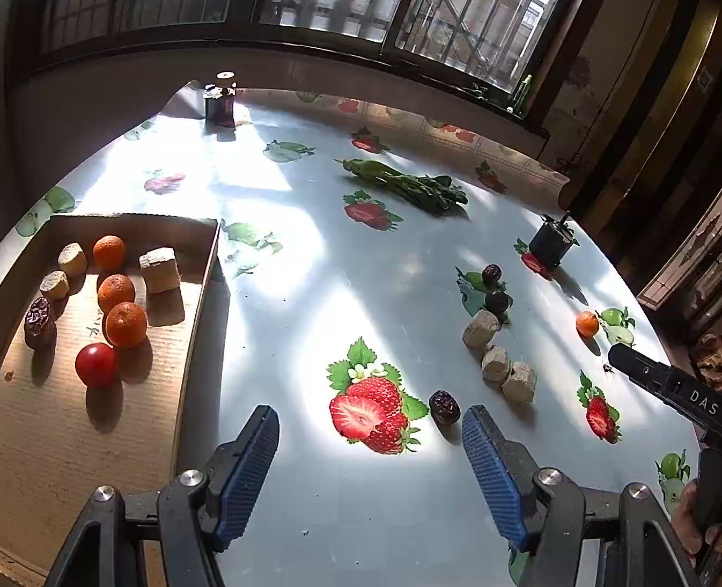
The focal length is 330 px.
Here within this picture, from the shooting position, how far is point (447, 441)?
220 millimetres

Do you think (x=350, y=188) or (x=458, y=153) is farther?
(x=458, y=153)

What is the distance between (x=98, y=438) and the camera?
0.146 metres

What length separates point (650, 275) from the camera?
1827 millimetres

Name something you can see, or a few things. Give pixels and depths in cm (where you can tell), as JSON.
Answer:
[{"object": "loose date", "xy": [444, 406], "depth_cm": 22.4}, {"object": "dark date", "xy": [41, 323]}, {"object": "red tomato", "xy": [95, 365], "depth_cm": 15.8}, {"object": "cardboard tray", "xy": [78, 434]}, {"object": "small dark jar", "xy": [220, 99], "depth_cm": 49.2}]

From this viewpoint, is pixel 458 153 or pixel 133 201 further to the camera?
pixel 458 153

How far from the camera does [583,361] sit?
12.91 inches

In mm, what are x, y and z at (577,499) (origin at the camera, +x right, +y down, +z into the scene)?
(53, 49, 56)

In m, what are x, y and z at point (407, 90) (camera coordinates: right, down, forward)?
(0.169, -0.784, 1.085)

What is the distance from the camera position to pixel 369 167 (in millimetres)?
451

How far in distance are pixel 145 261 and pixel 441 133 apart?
1.963ft

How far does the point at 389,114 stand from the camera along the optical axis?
23.51 inches

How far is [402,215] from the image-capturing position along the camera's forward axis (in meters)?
0.423

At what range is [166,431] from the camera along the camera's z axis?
0.553 ft

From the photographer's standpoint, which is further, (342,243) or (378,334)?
(342,243)

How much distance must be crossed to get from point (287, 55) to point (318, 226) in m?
1.047

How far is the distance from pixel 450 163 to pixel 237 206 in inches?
18.08

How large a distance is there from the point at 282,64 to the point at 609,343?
1.295 metres
